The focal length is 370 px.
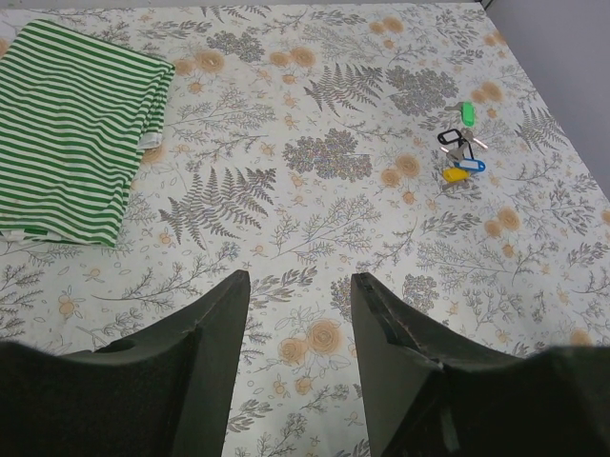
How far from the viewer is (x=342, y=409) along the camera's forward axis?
403mm

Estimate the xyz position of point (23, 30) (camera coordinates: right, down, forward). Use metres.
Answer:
(-0.347, -0.248, 0.449)

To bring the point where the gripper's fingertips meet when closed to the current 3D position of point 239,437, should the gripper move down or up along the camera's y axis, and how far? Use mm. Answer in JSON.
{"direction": "down", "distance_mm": 185}

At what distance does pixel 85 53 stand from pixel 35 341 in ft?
1.137

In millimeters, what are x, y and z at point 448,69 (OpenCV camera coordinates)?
(258, -299, 671)

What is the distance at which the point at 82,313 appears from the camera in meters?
0.368

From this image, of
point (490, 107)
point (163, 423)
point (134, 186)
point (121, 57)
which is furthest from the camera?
point (490, 107)

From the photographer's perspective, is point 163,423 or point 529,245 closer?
point 163,423

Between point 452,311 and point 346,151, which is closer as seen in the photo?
point 452,311

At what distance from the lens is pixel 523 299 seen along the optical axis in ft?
1.728

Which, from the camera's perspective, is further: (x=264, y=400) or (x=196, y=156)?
(x=196, y=156)

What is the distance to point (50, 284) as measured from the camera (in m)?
0.370

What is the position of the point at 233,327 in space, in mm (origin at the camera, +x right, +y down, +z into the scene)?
(-23, 29, 115)

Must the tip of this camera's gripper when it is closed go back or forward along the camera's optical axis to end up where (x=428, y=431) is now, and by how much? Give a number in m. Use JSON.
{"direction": "back", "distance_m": 0.086}

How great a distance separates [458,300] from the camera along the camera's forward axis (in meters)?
0.495

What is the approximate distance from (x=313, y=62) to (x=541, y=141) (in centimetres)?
44.0

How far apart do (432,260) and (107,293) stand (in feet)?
1.311

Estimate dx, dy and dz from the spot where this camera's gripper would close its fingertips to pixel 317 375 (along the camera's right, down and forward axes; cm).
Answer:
(1.6, 13.9, 26.0)

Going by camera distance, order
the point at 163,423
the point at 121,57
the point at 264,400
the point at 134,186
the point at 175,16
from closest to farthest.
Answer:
the point at 163,423, the point at 264,400, the point at 134,186, the point at 121,57, the point at 175,16

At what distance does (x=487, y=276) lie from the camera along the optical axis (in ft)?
1.717

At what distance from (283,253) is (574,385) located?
0.422m

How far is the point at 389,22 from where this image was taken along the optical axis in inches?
26.58

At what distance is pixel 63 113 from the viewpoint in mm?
424

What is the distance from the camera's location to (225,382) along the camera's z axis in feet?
0.350

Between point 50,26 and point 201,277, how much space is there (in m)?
0.370

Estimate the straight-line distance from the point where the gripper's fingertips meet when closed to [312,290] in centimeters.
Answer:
29.9

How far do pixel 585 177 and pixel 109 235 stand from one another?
2.543 ft
